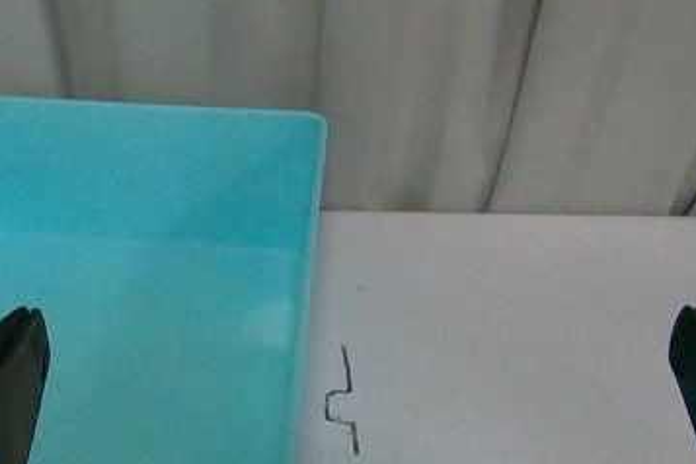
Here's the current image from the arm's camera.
Should the gripper translate right or left in the image frame to increase separation from the empty turquoise bin located at [125, 112]?
Answer:
Right.
Would a leftward move of the gripper carry it toward the thin bent squiggle located at [348, 388]?
Answer:
Nope.
In the photo, which way is toward the thin bent squiggle located at [348, 388] for the gripper, vertically speaking?
Answer:
Down.
Should the empty turquoise bin located at [125, 112] go down or up in the frame in order to reach the thin bent squiggle located at [348, 388]?
Answer:
Down.
